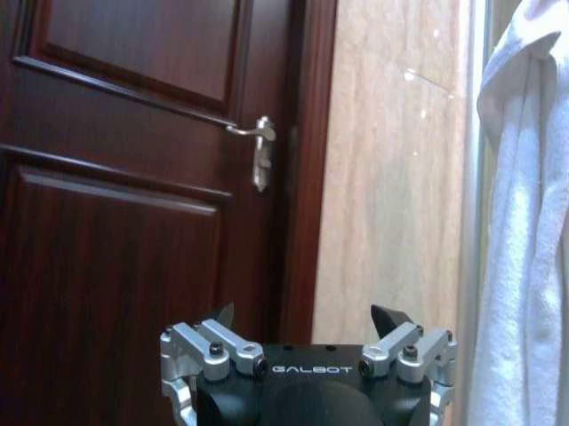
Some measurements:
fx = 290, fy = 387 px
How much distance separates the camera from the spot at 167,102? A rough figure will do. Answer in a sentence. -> That's 68 cm.
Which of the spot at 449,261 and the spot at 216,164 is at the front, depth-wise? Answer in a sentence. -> The spot at 216,164 is in front.
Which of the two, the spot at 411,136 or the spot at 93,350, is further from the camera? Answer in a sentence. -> I'd go with the spot at 411,136.
